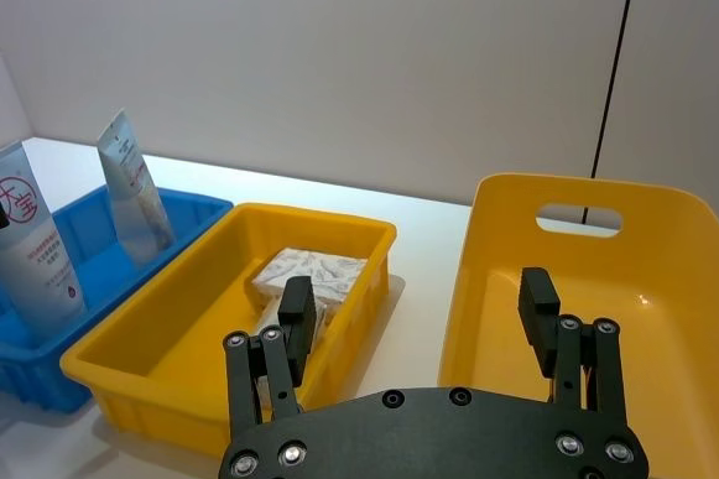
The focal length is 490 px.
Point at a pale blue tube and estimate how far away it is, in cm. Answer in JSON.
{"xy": [131, 185], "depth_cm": 43.6}
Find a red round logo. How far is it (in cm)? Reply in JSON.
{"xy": [17, 201], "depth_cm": 37.2}
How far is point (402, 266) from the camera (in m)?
0.526
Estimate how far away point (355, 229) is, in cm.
46.9
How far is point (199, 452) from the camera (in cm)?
34.3
